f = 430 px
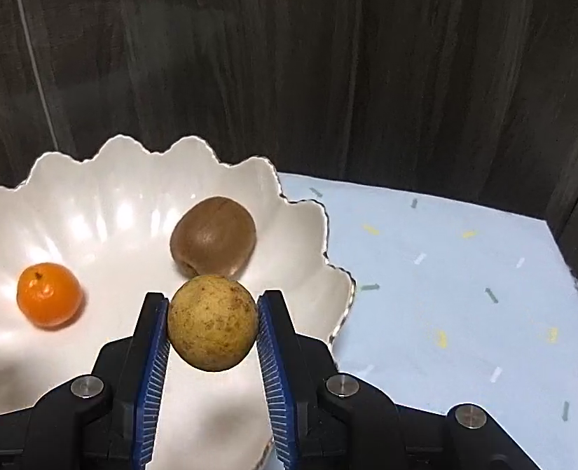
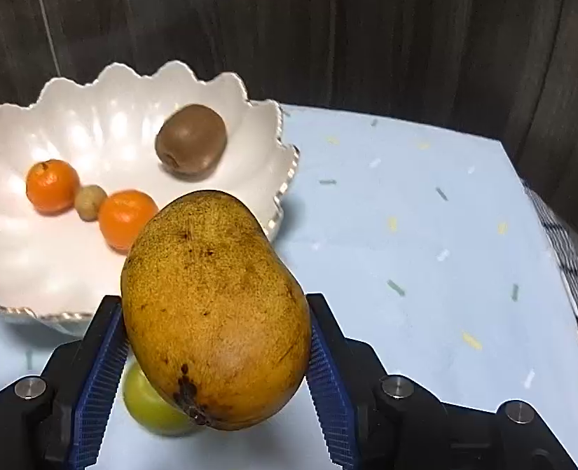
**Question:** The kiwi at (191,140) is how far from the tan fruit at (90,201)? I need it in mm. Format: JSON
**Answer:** {"answer_mm": 94}

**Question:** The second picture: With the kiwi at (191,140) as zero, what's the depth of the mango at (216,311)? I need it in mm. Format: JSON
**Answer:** {"answer_mm": -234}

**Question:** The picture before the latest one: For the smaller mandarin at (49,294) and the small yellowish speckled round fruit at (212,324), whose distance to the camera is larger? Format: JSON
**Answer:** {"answer": "smaller mandarin"}

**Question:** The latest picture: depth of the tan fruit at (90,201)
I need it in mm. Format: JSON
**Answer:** {"answer_mm": 303}

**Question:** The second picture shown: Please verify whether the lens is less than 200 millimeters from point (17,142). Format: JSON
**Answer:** {"answer": false}

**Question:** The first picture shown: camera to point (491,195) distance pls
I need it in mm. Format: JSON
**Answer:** {"answer_mm": 475}

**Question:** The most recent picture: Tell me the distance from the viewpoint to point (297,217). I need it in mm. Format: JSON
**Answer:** {"answer_mm": 340}

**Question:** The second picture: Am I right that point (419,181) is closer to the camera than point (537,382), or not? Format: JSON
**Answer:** {"answer": false}

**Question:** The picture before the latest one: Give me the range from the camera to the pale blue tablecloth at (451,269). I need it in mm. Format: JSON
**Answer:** {"answer_mm": 339}

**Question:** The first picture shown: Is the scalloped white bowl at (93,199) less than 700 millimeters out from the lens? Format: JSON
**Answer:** {"answer": true}

